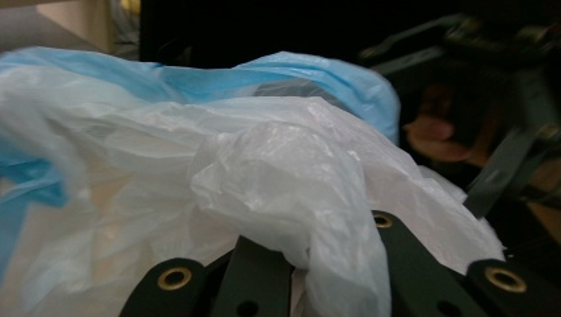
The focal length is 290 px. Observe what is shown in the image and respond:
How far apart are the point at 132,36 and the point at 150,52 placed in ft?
1.863

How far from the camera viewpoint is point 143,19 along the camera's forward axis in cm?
137.8

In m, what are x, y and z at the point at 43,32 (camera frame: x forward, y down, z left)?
(1.666, -0.737, 1.382)

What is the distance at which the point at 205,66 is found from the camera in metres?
1.615

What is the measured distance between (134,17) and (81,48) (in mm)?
407

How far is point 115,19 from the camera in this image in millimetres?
1825

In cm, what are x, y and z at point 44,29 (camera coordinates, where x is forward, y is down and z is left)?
(169.1, -76.4, 139.5)

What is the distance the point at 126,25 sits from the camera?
188.2 centimetres

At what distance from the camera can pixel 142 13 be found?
1367mm

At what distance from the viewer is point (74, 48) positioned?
1.663 metres

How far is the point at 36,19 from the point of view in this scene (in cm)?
172.9

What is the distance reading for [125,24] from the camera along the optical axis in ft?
6.156

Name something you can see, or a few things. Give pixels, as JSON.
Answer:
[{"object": "film", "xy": [291, 192]}]

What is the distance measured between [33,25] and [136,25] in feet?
1.816
